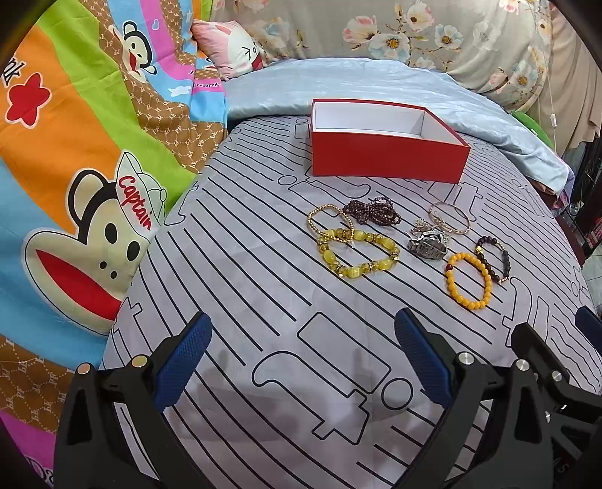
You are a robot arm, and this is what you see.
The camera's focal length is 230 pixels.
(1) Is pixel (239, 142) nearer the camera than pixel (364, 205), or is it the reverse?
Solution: Pixel (364, 205).
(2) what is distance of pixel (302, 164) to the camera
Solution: Roughly 0.331 metres.
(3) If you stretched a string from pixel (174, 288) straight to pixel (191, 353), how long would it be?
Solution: Roughly 0.141 metres.
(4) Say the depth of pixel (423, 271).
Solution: Roughly 0.205 metres.
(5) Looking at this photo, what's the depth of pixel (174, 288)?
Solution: Roughly 0.205 metres.
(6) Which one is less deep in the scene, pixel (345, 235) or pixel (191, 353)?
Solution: Pixel (191, 353).
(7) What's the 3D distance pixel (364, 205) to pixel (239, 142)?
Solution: Roughly 0.285 metres.
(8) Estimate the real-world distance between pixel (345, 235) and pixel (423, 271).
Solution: Roughly 0.089 metres.
